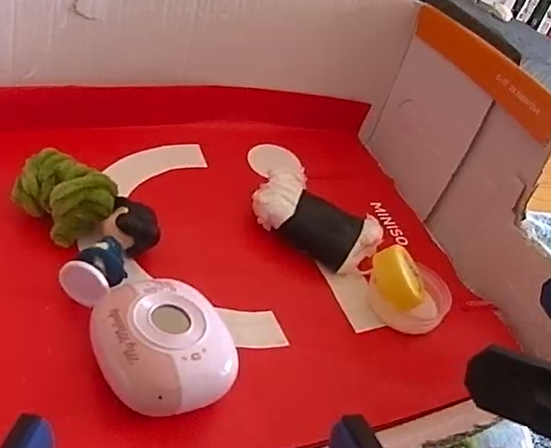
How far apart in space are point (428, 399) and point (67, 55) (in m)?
0.237

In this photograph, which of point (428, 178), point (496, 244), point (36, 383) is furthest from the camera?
point (428, 178)

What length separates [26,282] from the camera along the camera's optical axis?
18.4 centimetres

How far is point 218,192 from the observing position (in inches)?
10.42

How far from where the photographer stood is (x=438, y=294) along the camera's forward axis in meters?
0.239

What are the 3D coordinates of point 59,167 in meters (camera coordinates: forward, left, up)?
(0.203, 0.091, 0.026)

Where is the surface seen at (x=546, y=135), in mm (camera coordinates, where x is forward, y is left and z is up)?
(228, -136, 47)

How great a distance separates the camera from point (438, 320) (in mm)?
231

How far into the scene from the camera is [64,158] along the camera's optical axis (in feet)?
0.682

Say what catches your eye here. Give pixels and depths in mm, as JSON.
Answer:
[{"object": "black-and-white sushi-roll plush", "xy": [314, 222], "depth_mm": 244}, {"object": "small figurine", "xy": [111, 249], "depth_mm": 192}, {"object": "white cardboard box", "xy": [155, 5], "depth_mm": 242}, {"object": "yellow-lidded jar", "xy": [405, 284], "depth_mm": 218}]

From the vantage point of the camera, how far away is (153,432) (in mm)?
154

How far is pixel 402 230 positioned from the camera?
28.9cm

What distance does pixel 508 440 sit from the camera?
0.635 feet

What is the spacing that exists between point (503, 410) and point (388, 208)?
0.188m

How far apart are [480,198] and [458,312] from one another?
6.9cm

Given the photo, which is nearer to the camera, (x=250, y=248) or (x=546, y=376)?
(x=546, y=376)

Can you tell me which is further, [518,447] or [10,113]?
[10,113]

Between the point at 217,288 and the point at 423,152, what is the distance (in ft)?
0.554
